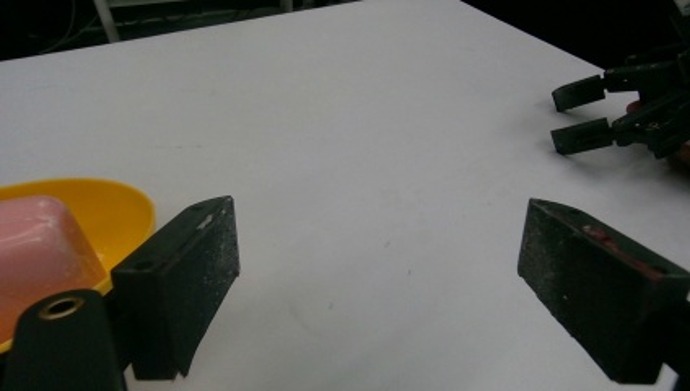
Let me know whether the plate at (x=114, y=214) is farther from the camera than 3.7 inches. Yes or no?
yes

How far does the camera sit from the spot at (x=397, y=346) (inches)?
6.9

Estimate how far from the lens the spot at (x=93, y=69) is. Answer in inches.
11.9

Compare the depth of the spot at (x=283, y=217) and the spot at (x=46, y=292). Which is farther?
spot at (x=283, y=217)

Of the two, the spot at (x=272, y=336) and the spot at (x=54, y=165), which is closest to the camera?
spot at (x=272, y=336)

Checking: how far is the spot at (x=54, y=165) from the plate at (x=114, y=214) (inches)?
4.4

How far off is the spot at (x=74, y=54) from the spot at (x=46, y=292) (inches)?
11.3

